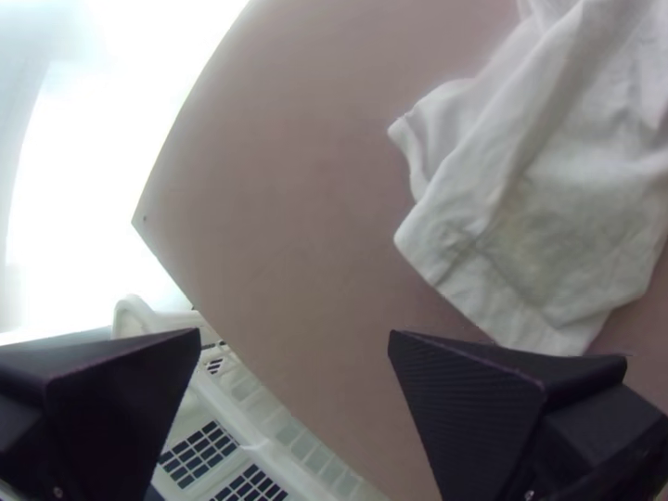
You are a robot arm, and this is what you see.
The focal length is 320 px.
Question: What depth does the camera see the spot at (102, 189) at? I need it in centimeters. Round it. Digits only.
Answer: 41

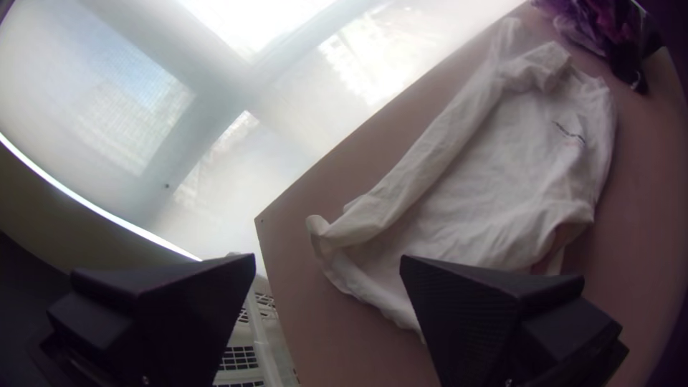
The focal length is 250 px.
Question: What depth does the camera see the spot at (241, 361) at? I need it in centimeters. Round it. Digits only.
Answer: 62

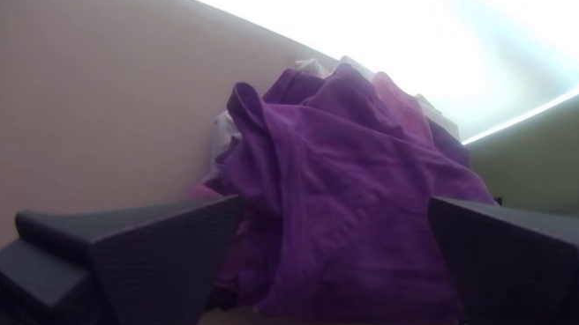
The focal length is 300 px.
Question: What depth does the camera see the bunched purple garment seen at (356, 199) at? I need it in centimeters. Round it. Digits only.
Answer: 24

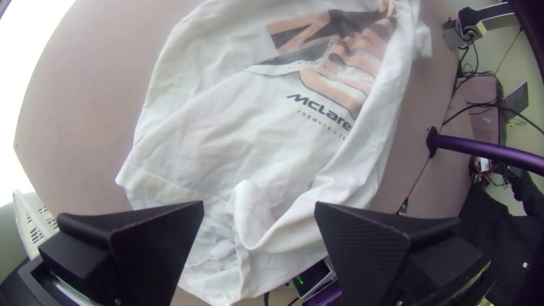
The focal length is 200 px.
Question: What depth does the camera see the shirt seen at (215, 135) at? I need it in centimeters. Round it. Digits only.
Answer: 20

